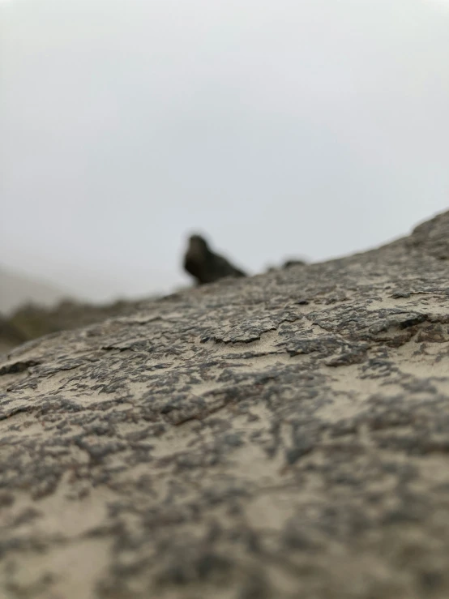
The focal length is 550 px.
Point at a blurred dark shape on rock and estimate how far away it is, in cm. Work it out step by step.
Pixel: (207, 263)
Edge pixels: (187, 250), (245, 275)
Size in the image = √((245 − 187)² + (275 − 250)²) = 63 px
Real size ≈ 18.0 cm
Distance from the camera = focal length × real size ÷ size in the image = 550 × 18.0 ÷ 63 = 157.1 cm
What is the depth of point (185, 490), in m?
0.590
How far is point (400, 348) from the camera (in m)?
0.698
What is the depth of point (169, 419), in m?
0.657
